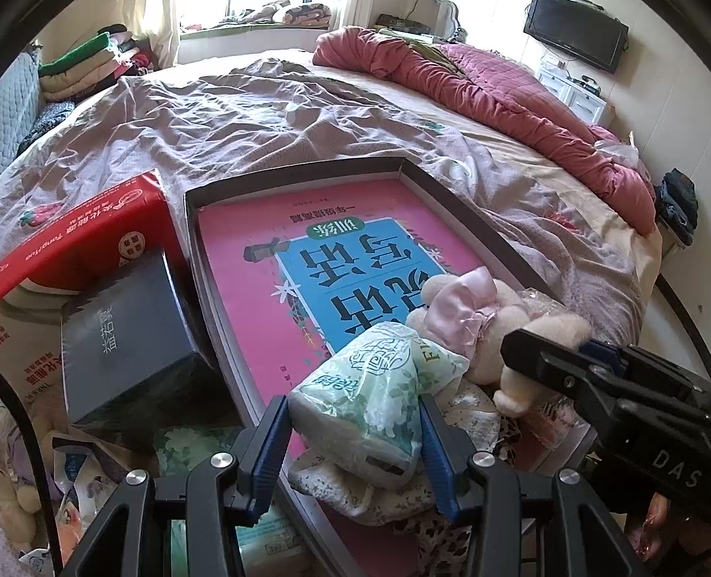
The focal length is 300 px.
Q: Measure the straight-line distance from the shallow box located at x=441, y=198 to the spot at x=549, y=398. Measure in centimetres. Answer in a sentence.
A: The distance of the shallow box located at x=441, y=198 from the spot at x=549, y=398 is about 21.5 centimetres.
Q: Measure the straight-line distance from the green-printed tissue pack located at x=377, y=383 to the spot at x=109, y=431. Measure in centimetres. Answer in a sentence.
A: The distance of the green-printed tissue pack located at x=377, y=383 from the spot at x=109, y=431 is about 12.1 centimetres.
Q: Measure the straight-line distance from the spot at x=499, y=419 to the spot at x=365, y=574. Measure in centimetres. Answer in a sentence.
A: The distance of the spot at x=499, y=419 from the spot at x=365, y=574 is about 9.8 centimetres.
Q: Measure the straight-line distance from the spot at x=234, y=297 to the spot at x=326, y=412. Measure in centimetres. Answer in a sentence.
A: The distance of the spot at x=234, y=297 from the spot at x=326, y=412 is about 11.8 centimetres.
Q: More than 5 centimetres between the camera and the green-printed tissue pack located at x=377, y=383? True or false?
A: True.
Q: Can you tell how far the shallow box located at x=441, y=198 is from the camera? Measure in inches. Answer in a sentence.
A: The shallow box located at x=441, y=198 is at a depth of 11.0 inches.
